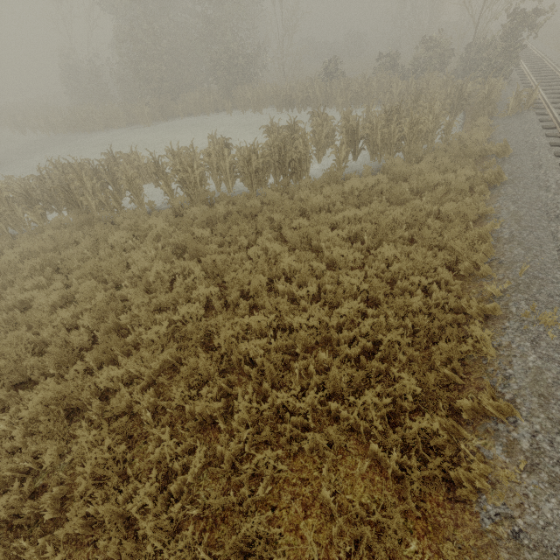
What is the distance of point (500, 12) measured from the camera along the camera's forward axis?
16656 millimetres

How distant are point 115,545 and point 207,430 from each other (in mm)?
1656

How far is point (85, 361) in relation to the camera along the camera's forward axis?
5562 millimetres

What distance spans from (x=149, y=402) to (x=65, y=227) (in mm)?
9230

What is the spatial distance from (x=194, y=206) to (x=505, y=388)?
30.6 feet

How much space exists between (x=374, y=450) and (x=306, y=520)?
49.0 inches

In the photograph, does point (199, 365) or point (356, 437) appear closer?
point (356, 437)

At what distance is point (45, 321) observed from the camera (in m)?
6.27

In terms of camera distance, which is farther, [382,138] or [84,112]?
[84,112]

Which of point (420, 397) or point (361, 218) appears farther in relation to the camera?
point (361, 218)

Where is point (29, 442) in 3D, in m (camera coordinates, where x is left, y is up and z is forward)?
(4.11, -2.66, 4.59)

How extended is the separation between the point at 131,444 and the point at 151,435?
0.37 meters

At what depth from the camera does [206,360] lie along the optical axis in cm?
498

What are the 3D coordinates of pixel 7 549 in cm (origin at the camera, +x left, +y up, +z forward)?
(337, -333, 346)

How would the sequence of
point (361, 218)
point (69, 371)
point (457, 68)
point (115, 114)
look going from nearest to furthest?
1. point (69, 371)
2. point (361, 218)
3. point (457, 68)
4. point (115, 114)

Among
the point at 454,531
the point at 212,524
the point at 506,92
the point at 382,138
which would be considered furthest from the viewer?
the point at 506,92

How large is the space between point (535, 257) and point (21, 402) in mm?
10440

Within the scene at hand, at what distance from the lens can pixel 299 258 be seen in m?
7.15

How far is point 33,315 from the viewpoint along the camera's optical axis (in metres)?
6.91

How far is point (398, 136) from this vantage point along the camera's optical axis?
487 inches

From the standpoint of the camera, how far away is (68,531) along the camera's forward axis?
3.59 meters

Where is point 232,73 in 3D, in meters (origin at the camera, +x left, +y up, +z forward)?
(4.22, 18.24, 24.78)

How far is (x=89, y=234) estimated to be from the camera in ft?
32.7
